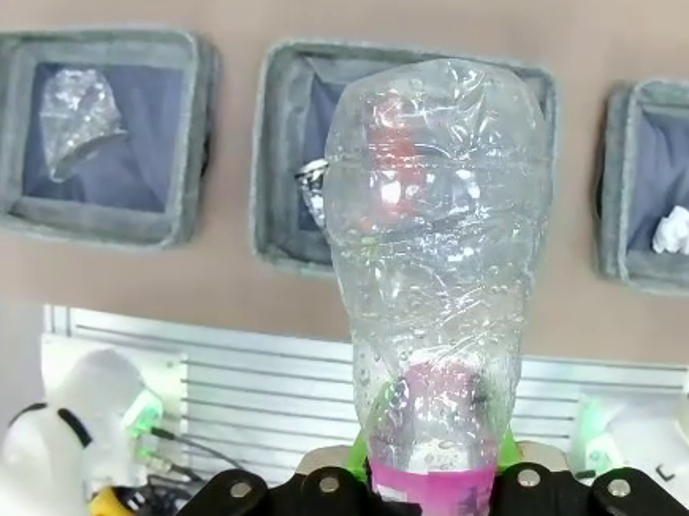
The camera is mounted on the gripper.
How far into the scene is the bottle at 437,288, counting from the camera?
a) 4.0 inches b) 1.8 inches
a)
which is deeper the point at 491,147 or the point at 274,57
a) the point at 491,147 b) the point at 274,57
b)
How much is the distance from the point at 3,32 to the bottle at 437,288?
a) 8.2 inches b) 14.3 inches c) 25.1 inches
c)
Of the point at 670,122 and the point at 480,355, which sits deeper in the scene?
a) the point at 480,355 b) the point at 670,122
b)
